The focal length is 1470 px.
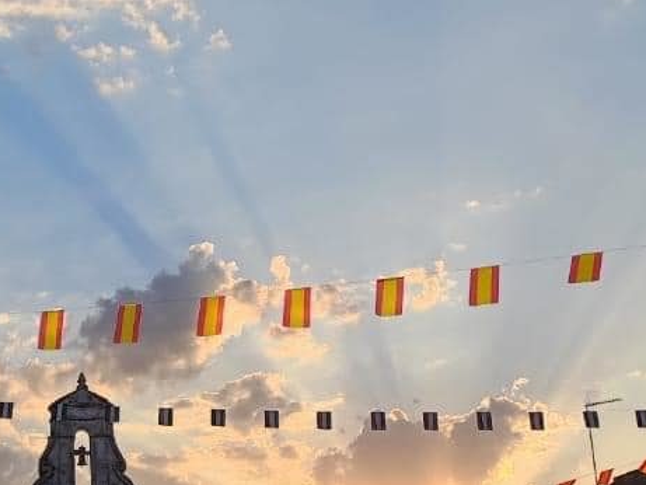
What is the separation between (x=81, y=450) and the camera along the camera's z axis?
141 feet

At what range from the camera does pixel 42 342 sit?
21.9 m

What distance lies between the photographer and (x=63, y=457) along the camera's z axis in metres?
42.9

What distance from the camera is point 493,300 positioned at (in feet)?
68.6
